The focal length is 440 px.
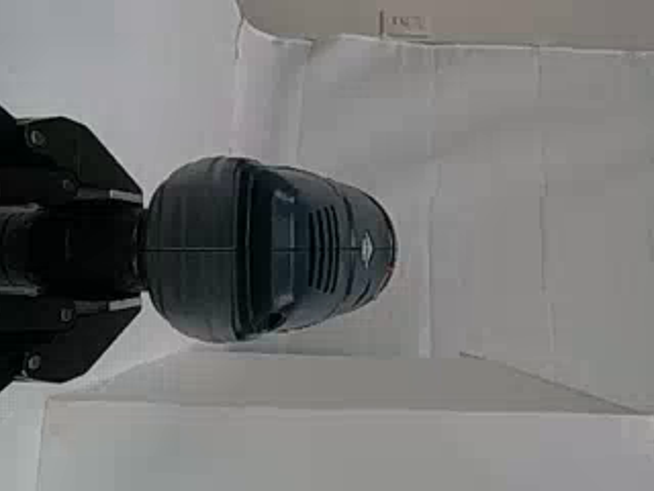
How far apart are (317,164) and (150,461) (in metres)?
0.704

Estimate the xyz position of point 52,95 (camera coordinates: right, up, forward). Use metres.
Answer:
(-0.184, 0.101, 0.290)

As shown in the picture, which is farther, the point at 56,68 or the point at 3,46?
the point at 56,68

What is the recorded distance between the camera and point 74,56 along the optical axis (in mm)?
318

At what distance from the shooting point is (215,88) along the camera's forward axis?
74.7cm

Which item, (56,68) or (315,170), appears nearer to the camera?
(56,68)

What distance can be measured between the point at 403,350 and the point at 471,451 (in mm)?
576

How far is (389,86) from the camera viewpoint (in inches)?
36.97

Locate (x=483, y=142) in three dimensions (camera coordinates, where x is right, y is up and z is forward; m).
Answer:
(0.326, 0.216, 0.927)

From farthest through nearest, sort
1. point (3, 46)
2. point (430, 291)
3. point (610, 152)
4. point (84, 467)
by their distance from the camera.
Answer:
point (610, 152) > point (430, 291) > point (84, 467) > point (3, 46)

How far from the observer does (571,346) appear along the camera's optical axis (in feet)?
2.844

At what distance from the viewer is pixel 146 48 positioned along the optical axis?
453 millimetres

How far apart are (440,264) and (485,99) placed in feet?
1.215

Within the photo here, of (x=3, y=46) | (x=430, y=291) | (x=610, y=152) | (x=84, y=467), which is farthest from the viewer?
(x=610, y=152)

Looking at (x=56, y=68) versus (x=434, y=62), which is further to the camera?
(x=434, y=62)

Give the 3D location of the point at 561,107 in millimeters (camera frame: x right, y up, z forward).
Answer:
(497, 293, 944)

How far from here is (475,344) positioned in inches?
33.94

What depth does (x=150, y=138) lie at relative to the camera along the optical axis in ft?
1.513

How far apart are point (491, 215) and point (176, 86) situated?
0.647 metres

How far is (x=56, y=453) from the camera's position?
0.279 meters

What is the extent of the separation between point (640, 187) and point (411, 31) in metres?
0.599

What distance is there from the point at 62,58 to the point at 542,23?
3.552 ft

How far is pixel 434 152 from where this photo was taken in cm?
92.0
